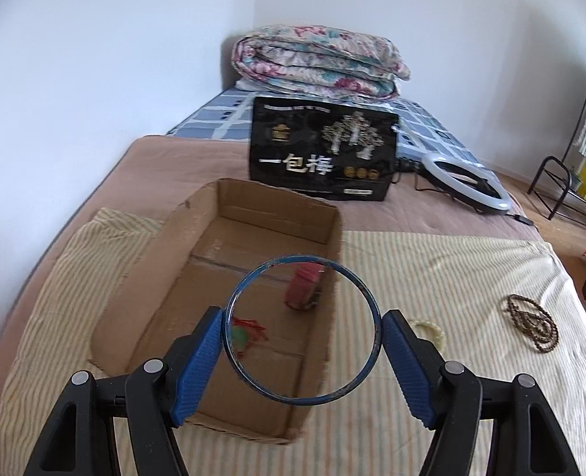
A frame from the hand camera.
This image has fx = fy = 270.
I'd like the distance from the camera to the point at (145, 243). The camera is 31.6cm from the point at (145, 243).
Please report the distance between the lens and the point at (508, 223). Around 47.0cm.
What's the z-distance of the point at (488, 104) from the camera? It's roughly 131.0cm from the lens.
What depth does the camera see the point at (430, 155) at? Maybe 60.3cm.
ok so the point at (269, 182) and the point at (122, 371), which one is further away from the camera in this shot The point at (269, 182) is farther.
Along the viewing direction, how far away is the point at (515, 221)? Somewhere near 48.5cm.
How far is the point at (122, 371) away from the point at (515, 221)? My estimate is 76.4cm.
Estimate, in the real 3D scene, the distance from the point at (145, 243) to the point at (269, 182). Estimated: 21.0cm.
